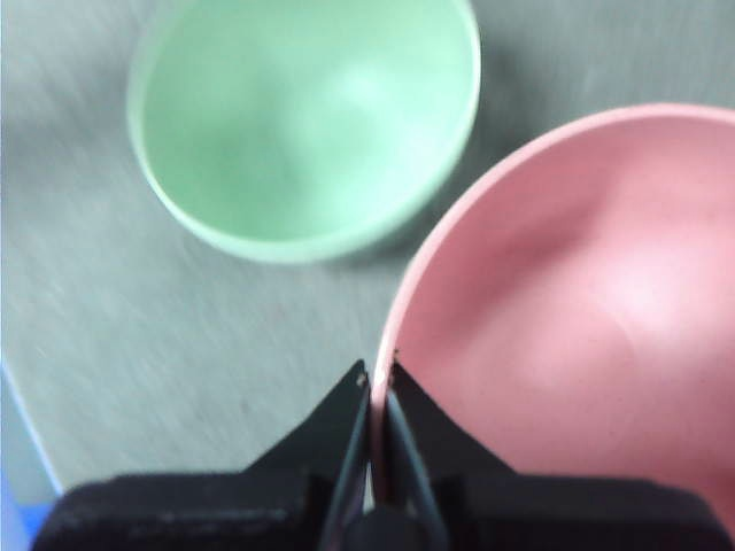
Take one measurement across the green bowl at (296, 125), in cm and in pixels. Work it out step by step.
Actual span ≈ 13.8 cm
Edge pixels: (131, 130), (469, 130)
Span in pixels = 469 - 131 = 338 px
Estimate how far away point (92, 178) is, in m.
0.303
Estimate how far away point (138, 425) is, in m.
0.265
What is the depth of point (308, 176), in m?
0.274
